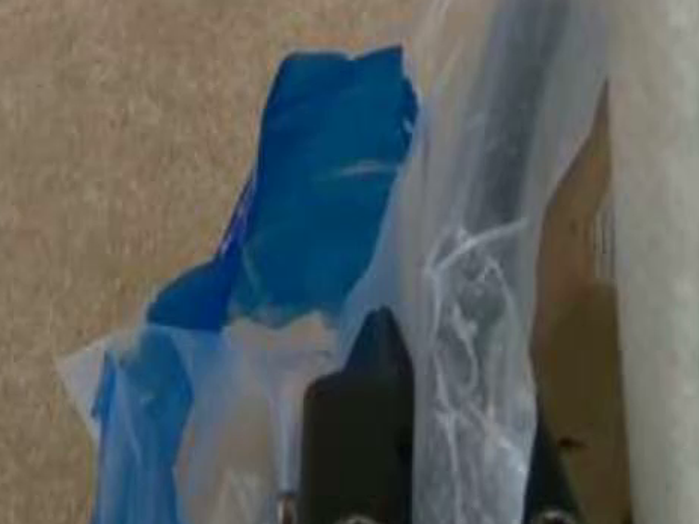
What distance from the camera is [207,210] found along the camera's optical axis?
0.47 metres

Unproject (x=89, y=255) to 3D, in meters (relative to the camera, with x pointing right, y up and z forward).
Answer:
(-0.154, 0.002, 0.436)

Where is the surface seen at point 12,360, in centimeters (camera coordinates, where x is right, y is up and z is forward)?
(-18.4, -4.0, 39.7)

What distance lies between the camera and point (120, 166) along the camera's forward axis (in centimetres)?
46.6

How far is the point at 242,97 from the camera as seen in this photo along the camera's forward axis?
516mm

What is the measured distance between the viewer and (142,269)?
0.44m

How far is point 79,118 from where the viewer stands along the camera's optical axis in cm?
47.3

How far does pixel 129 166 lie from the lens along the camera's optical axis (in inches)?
18.43

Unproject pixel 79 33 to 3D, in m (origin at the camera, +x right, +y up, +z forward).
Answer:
(-0.180, 0.113, 0.501)

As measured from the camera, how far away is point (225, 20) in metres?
0.54

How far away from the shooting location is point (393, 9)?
59.2 cm

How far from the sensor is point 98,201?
452 millimetres
